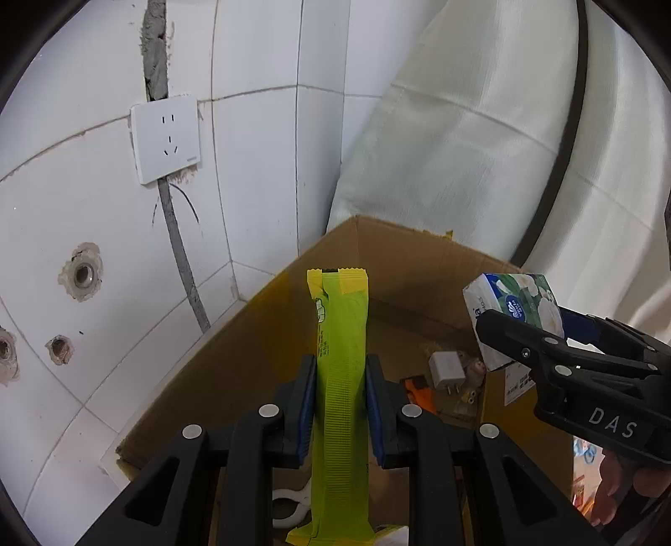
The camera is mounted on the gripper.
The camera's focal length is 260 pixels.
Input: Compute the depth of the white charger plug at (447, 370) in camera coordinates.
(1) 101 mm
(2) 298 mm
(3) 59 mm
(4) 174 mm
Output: 2
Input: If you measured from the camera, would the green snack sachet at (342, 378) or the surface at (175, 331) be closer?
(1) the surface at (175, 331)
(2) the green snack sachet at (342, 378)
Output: 2
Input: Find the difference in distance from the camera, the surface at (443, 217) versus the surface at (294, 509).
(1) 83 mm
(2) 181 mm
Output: 1
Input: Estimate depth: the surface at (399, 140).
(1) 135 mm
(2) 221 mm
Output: 2
